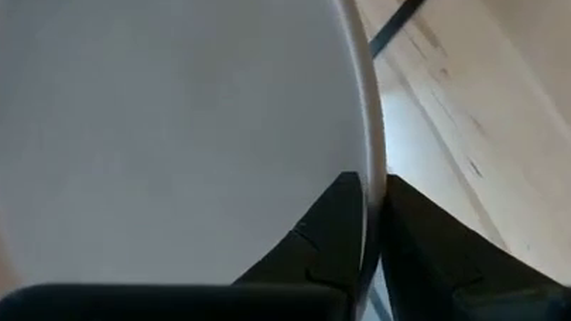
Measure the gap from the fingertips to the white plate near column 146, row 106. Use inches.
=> 3.1
